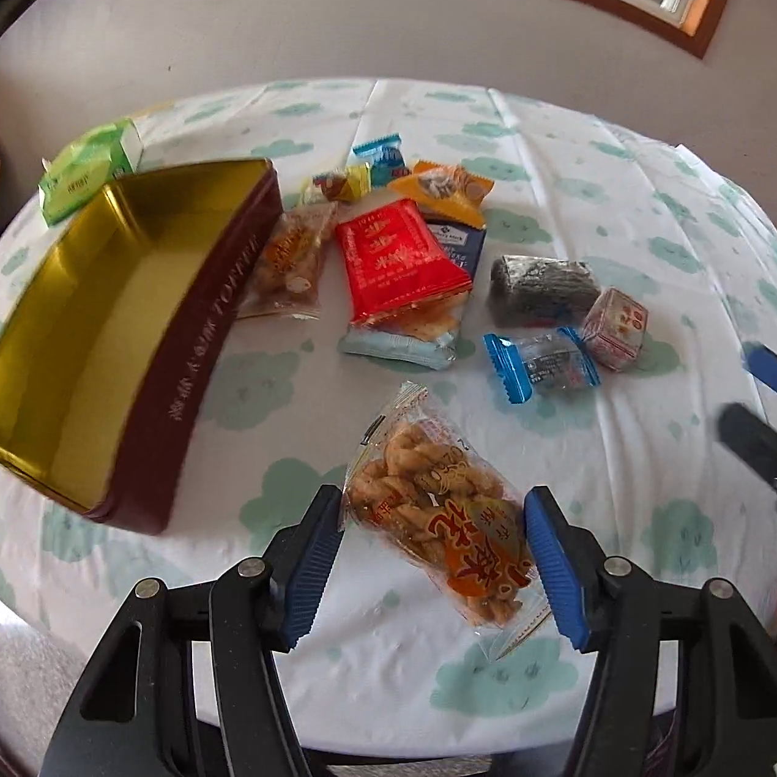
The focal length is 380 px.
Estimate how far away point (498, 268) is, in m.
0.198
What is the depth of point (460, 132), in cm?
33.6
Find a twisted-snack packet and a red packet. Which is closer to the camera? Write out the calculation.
Twisted-snack packet: at (419, 485), depth ≈ 11.2 cm
Red packet: at (399, 267), depth ≈ 18.7 cm
Depths: 11.2 < 18.7
Closer to the camera: twisted-snack packet
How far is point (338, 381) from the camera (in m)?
0.191
